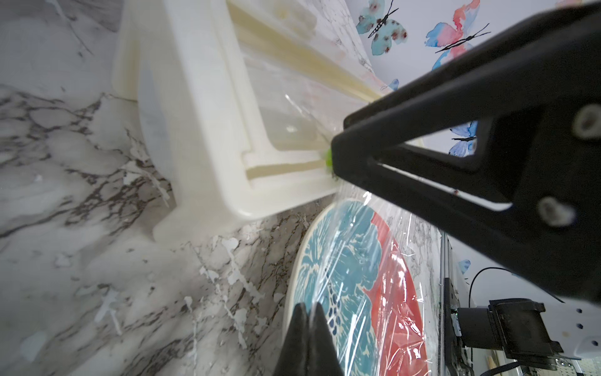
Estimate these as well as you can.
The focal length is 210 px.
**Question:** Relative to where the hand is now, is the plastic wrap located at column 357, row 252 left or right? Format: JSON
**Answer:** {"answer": "right"}

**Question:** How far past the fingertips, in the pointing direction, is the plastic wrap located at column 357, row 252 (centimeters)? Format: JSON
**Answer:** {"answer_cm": 9.5}

